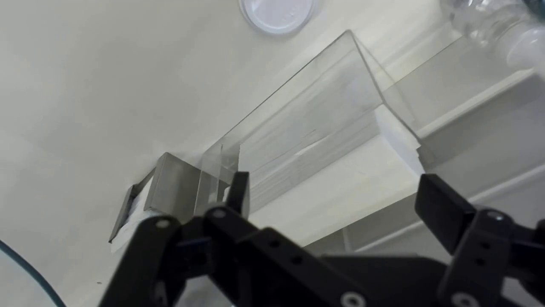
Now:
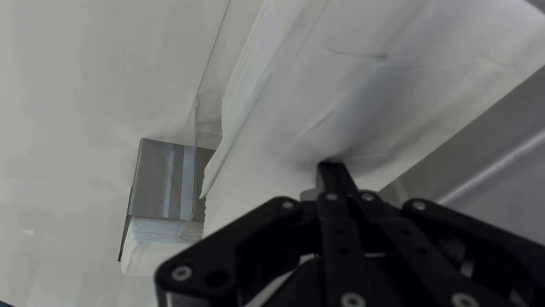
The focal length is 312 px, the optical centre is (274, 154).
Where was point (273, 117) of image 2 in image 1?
[303, 178]
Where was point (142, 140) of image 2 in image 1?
[166, 153]
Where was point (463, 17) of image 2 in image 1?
[395, 166]
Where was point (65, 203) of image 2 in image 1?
[68, 182]
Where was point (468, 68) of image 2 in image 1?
[393, 184]
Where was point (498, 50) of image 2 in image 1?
[405, 182]
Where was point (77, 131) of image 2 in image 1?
[123, 132]
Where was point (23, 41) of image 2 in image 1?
[131, 69]
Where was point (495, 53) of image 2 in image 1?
[404, 182]
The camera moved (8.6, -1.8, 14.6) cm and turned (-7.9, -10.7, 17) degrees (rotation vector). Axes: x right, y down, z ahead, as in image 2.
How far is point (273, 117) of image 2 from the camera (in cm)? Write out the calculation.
Match in image 1: (303, 178)
Lens distortion: small
With the camera's turn undone = (303, 178) rotated by (7.9, 10.7, -17) degrees = (362, 117)
Shift in x = 362 − 273 = 89 px
Pixels from centre = 362 − 274 = 88 px
Depth = (focal length × move right − pixels from centre × move ahead) / shift = (312 × 8.6 − 88 × 14.6) / 89 = (2683.2 − 1284.8) / 89 = 1398.4 / 89 = 15.7 cm
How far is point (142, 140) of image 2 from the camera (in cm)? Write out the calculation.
Match in image 1: (166, 153)
Lens distortion: small
With the camera's turn undone = (166, 153) rotated by (7.9, 10.7, -17) degrees = (225, 133)
Shift in x = 225 − 142 = 83 px
Pixels from centre = 225 − 274 = -49 px
Depth = (focal length × move right − pixels from centre × move ahead) / shift = (312 × 8.6 − (-49) × 14.6) / 83 = (2683.2 − (-715.4)) / 83 = 3398.6 / 83 = 40.9 cm
